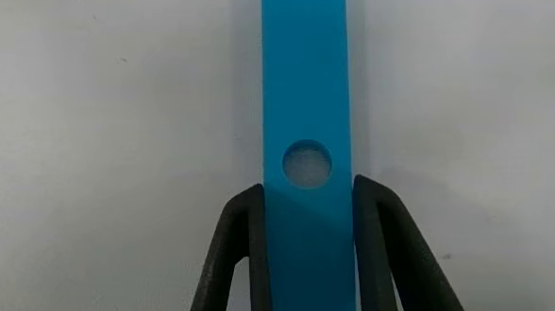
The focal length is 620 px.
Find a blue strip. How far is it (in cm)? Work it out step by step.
Location: (308, 165)
Edge pixels: (264, 184), (351, 181)
Size in the image = √((351 - 264)² + (184 - 181)²) = 87 px
Real size ≈ 1.8 cm
Distance from the camera = focal length · real size / size in the image = 620 · 1.8 / 87 = 12.8 cm
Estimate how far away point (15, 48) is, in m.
0.136
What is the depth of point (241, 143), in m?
0.133
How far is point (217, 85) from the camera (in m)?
0.135
